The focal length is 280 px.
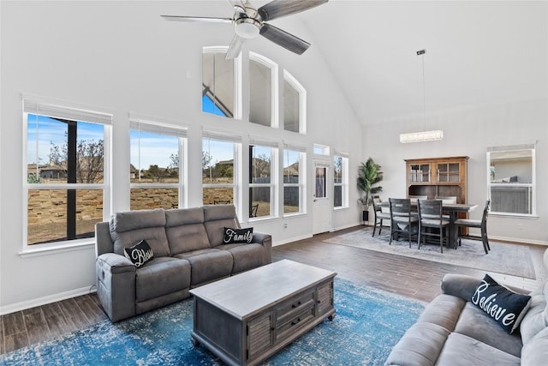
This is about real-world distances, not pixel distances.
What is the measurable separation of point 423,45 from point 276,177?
4.23 meters

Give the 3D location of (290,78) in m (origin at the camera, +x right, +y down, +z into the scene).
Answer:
(0.40, -2.49, 6.66)

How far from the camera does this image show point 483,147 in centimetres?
698

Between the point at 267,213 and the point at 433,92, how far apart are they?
17.0 ft

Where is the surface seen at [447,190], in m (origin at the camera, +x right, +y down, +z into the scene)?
(4.63, 0.21, 7.46)

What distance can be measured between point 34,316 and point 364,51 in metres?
7.55

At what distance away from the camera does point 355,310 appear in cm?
302

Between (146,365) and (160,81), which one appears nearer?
(146,365)

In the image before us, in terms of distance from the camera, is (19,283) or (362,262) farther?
(362,262)

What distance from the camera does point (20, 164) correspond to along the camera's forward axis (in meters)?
3.17

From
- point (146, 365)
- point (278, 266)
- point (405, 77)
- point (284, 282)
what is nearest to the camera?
point (146, 365)

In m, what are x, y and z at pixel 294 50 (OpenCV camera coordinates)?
(0.26, -1.68, 3.54)

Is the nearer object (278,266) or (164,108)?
(278,266)

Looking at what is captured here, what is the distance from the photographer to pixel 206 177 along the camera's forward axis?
508 cm

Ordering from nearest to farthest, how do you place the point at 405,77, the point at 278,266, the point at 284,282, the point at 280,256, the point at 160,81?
the point at 284,282 → the point at 278,266 → the point at 160,81 → the point at 280,256 → the point at 405,77

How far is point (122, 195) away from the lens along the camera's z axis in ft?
13.0

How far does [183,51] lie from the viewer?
4.53 m

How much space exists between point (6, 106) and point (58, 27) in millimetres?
1135

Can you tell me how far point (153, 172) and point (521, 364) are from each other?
4.47 m

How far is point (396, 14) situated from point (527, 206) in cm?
526

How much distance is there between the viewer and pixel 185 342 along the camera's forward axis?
2.43 metres

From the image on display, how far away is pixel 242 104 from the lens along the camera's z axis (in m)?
5.53

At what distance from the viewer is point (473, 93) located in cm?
674
